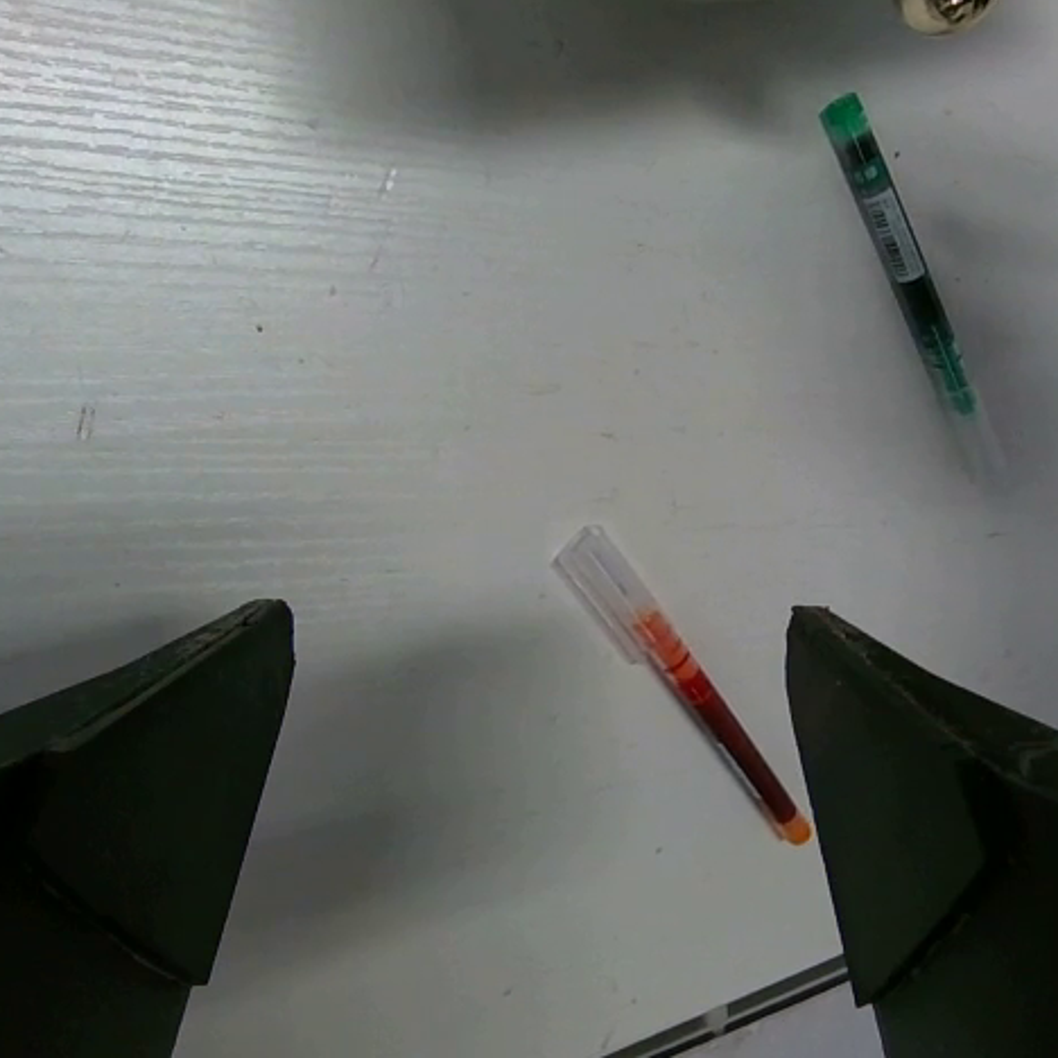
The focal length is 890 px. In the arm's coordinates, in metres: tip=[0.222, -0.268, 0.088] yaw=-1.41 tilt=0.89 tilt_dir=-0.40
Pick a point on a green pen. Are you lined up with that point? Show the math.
Green pen: at (846, 125)
Going straight down, the gripper lands at: (377, 551)
Offset right in the picture ~ 0.141 m
Offset up in the picture ~ 0.113 m
Picture right, in the arm's axes = (cos(yaw), sin(yaw)) = (cos(-1.41), sin(-1.41)) = (0.160, -0.987)
Picture up, in the arm's axes = (-sin(yaw), cos(yaw)) = (0.987, 0.160)
Move = offset right * picture right + offset up * picture up = 0.141 * (0.160, -0.987) + 0.113 * (0.987, 0.160) = (0.134, -0.121) m
New position = tip + move = (0.222, -0.268) + (0.134, -0.121) = (0.356, -0.389) m
Distance to move = sqrt(0.134**2 + (-0.121)**2) = 0.181 m
Lined up (within 0.02 m)? 0.181 >= 0.02, so no
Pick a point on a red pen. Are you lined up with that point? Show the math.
Red pen: at (591, 561)
Going straight down, the gripper lands at: (377, 551)
Offset right in the picture ~ 0.059 m
Offset up in the picture ~ -0.009 m
Picture right, in the arm's axes = (cos(yaw), sin(yaw)) = (cos(-1.41), sin(-1.41)) = (0.160, -0.987)
Picture up, in the arm's axes = (-sin(yaw), cos(yaw)) = (0.987, 0.160)
Move = offset right * picture right + offset up * picture up = 0.059 * (0.160, -0.987) + (-0.009) * (0.987, 0.160) = (0.001, -0.060) m
New position = tip + move = (0.222, -0.268) + (0.001, -0.060) = (0.223, -0.328) m
Distance to move = sqrt(0.001**2 + (-0.060)**2) = 0.060 m
Lined up (within 0.02 m)? 0.060 >= 0.02, so no
